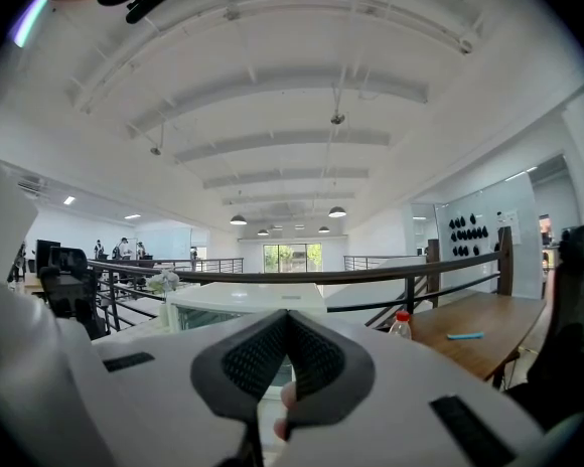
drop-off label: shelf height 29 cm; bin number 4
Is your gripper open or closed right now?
Your question is about my gripper, and its jaws look closed, with their tips meeting.

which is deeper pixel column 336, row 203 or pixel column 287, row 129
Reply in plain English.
Measured from the camera, the farther of pixel column 336, row 203 and pixel column 287, row 129 is pixel column 336, row 203.

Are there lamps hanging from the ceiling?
Yes, several lamps hang from the ceiling.

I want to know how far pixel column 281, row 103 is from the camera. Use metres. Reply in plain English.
The photo places pixel column 281, row 103 at a depth of 2.20 m.

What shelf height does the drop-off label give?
29 cm

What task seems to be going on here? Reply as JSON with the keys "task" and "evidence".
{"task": "unclear", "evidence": "The gripper is held up facing a large room with railings, and it isn't clearly handling any object."}

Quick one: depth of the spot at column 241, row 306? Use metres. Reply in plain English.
The distance from the camera to the spot at column 241, row 306 is 0.31 m.

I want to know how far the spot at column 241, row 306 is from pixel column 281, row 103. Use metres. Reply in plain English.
The spot at column 241, row 306 and pixel column 281, row 103 are 3.10 m apart.

